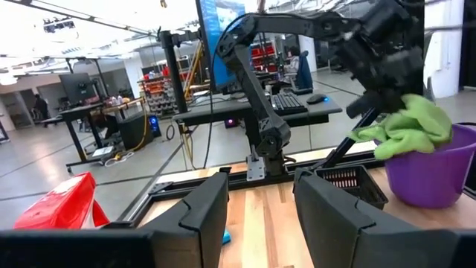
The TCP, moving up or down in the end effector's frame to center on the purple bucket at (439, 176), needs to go 141 mm down.
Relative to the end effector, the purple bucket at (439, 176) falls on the right.
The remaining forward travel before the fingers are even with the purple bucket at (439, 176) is 252 mm.
